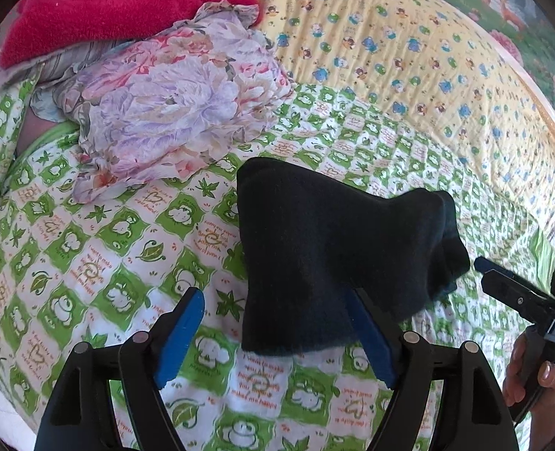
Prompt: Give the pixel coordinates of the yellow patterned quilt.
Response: (x=410, y=53)

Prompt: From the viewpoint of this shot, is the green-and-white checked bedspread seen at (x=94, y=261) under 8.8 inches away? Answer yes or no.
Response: yes

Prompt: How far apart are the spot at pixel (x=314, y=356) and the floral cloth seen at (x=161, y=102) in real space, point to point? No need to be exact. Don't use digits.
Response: twelve inches

